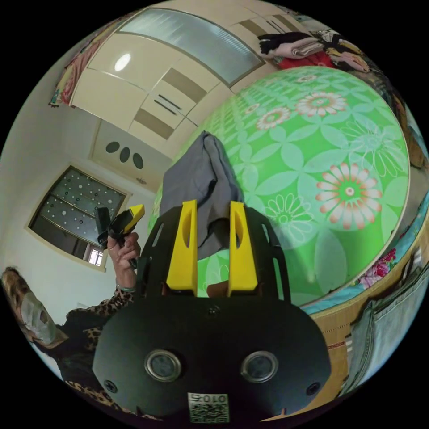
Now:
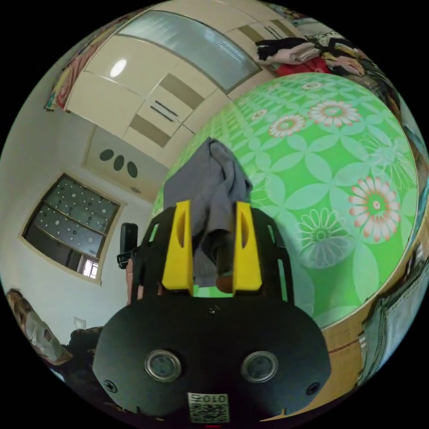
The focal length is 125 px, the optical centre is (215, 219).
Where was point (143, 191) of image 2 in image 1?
[148, 182]
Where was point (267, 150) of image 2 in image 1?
[251, 142]
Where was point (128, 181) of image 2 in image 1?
[133, 172]
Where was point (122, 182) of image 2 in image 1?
[128, 174]
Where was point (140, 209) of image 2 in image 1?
[145, 199]
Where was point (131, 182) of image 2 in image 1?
[137, 173]
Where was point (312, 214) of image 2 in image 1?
[278, 199]
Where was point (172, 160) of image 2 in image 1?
[175, 152]
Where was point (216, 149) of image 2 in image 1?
[208, 142]
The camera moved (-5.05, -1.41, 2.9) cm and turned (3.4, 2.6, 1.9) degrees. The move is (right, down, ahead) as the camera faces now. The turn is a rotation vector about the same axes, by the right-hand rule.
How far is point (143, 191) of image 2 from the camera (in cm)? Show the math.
In image 1: (148, 182)
Lens distortion: too large to triangulate
Depth ~ 230.2 cm
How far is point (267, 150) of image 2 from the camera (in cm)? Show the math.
In image 1: (251, 142)
Lens distortion: too large to triangulate
Depth ~ 24.5 cm
